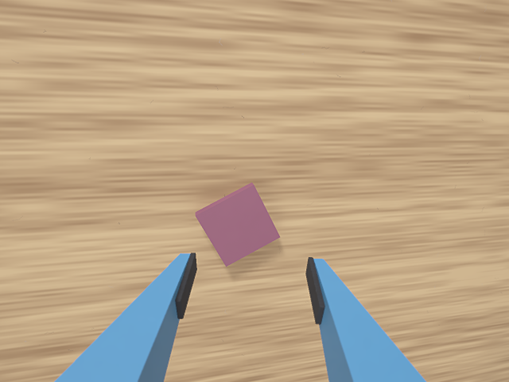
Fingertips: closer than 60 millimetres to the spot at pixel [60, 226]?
No.
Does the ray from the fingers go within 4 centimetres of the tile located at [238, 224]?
Yes.
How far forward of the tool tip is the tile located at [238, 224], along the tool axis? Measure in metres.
Close to 0.065 metres.
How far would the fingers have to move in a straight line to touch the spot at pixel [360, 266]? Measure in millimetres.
Around 149 millimetres to the spot at pixel [360, 266].
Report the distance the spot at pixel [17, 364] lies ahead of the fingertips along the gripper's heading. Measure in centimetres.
Estimated 1.5 centimetres.
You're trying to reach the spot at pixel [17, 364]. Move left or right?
left
